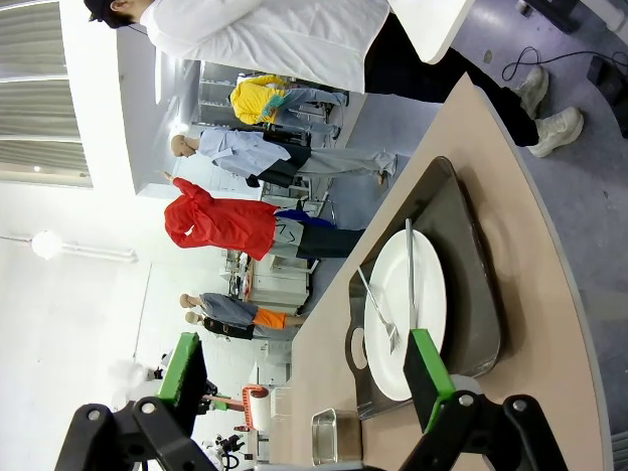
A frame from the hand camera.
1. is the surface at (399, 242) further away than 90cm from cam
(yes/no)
no
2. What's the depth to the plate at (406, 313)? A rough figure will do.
53cm
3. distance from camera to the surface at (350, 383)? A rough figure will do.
74cm
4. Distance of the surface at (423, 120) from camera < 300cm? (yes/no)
yes
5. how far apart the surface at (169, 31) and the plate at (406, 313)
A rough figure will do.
88cm
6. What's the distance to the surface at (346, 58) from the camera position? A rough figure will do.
91cm
